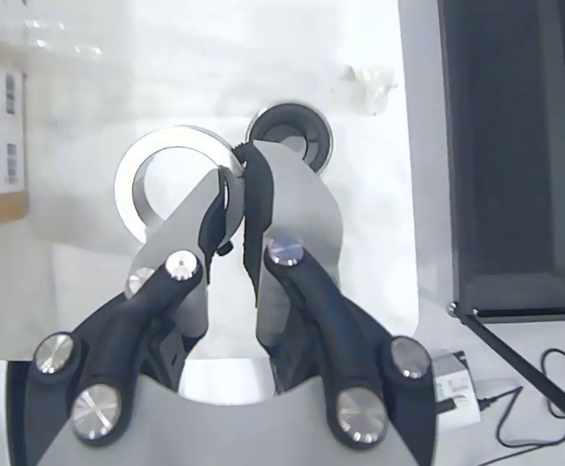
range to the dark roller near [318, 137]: 21 cm.
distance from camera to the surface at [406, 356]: 8 cm.
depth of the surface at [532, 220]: 84 cm.
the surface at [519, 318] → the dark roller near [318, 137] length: 88 cm.
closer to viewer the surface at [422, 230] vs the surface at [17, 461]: The surface at [17, 461].
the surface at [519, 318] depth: 87 cm.
